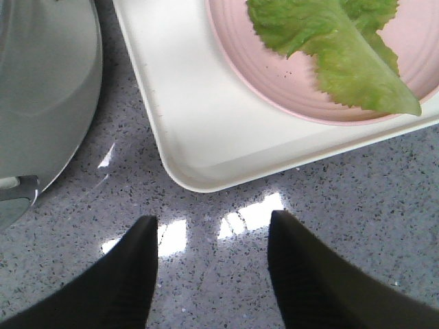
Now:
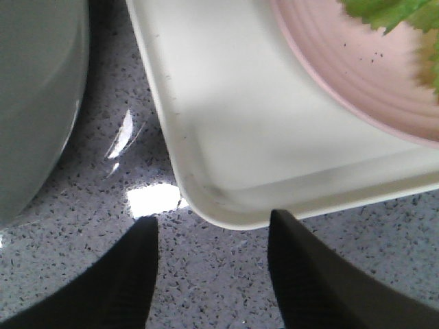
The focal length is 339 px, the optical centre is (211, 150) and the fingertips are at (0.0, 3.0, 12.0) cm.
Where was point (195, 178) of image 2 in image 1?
[174, 160]
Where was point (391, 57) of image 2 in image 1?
[296, 74]
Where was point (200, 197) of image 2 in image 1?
[178, 173]
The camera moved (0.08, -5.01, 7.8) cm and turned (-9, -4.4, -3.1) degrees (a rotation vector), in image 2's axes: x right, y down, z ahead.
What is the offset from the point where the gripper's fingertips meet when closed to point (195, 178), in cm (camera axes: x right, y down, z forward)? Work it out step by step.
In image 1: (174, 160)
Lens distortion: small
With the camera's turn undone = (174, 160) rotated by (9, 4.4, 3.1) degrees = (201, 105)
Disparity in y = 105 - 178 = -73 px
Pixels from centre = 105 - 150 = -45 px
Depth = (focal length · move down - pixels from centre · move ahead) / disparity = (339 · (-5.01) - (-45) · 7.8) / (-73) = (-1698.39 - (-351)) / (-73) = -1347.39 / (-73) = 18.5 cm
Right of the camera = (x - centre x) · depth / focal length = (195 - 211) · 18.5 / 339 = -0.9 cm
Down from the camera = (y - centre y) · depth / focal length = (178 - 150) · 18.5 / 339 = 1.5 cm
From the fingertips = (right, down, depth) - fingertips = (-0.9, 1.5, 18.5) - (0.0, 3.0, 12.0) = (-0.9, -1.5, 6.5) cm
Between the fingers? no
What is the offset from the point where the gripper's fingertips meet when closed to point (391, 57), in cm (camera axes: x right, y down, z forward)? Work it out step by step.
In image 1: (296, 74)
Lens distortion: small
With the camera's turn undone = (296, 74) rotated by (9, 4.4, 3.1) degrees = (335, 19)
Disparity in x = 335 - 391 = -56 px
Pixels from centre = 335 - 211 = 124 px
Depth = (focal length · move right - pixels from centre · move ahead) / disparity = (339 · 0.08 - 124 · 7.8) / (-56) = (27.12 - 967.2) / (-56) = -940.08 / (-56) = 16.8 cm
Right of the camera = (x - centre x) · depth / focal length = (391 - 211) · 16.8 / 339 = 8.9 cm
Down from the camera = (y - centre y) · depth / focal length = (57 - 150) · 16.8 / 339 = -4.6 cm
From the fingertips = (right, down, depth) - fingertips = (8.9, -4.6, 16.8) - (0.0, 3.0, 12.0) = (8.9, -7.6, 4.8) cm
Between the fingers? no
